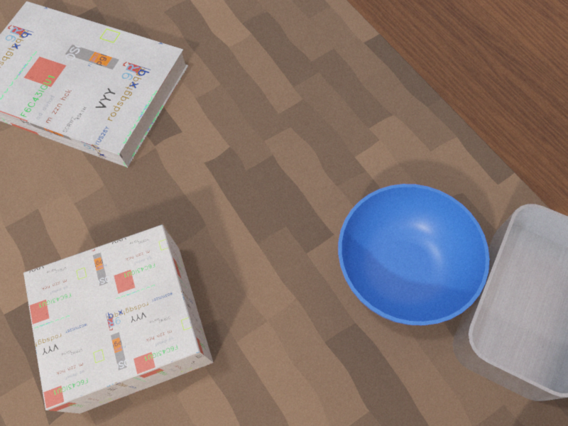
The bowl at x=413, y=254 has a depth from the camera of 48.4 centimetres.
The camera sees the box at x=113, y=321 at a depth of 40.8 centimetres.
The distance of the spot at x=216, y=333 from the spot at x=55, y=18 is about 41.5 centimetres.
